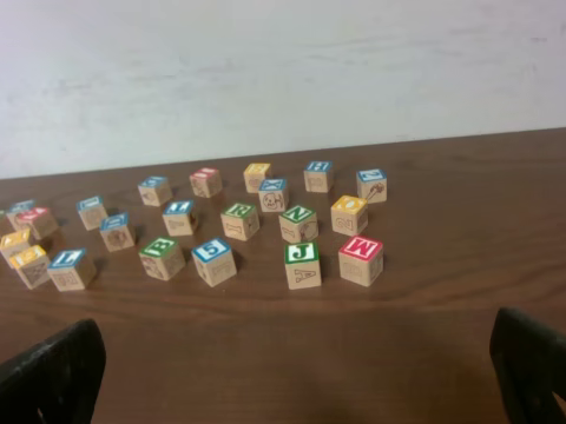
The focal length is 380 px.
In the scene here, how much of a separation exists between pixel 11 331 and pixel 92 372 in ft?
1.14

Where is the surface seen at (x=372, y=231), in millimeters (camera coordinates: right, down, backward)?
(95, 21, -406)

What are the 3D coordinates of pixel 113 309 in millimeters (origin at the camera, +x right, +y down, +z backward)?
(-159, 92, -362)

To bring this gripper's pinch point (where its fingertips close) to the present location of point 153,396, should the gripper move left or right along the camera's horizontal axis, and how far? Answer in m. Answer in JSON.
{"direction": "left", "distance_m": 0.094}

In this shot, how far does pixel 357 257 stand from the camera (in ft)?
1.08

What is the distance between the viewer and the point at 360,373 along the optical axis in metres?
0.27

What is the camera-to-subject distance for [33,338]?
0.34 meters

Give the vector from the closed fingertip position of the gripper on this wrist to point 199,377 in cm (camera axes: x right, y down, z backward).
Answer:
(-6.3, 8.8, -18.9)

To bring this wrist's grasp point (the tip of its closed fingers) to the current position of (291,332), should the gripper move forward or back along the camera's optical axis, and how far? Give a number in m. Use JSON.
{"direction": "forward", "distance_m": 0.212}

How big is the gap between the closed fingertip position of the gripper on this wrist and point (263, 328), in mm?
229

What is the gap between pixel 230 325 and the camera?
12.71 inches

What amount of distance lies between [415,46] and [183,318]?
457mm

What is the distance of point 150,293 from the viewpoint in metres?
0.37

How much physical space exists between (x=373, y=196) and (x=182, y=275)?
233 mm

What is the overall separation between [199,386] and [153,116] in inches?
17.80

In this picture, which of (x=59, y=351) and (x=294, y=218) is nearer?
(x=59, y=351)

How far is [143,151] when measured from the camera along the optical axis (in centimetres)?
63.8

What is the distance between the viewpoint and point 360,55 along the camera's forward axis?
0.53 metres

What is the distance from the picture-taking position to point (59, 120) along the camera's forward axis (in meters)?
0.62

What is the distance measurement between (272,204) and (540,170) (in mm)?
332

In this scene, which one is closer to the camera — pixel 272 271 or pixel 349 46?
pixel 272 271

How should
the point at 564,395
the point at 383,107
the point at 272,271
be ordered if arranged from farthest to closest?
the point at 383,107, the point at 272,271, the point at 564,395

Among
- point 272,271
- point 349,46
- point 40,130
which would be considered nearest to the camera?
point 272,271

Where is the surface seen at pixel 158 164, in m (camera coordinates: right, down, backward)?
(-0.209, -0.081, -0.647)

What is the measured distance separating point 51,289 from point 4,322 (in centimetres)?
4.8

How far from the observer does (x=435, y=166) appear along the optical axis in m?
0.51

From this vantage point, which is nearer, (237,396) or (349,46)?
(237,396)
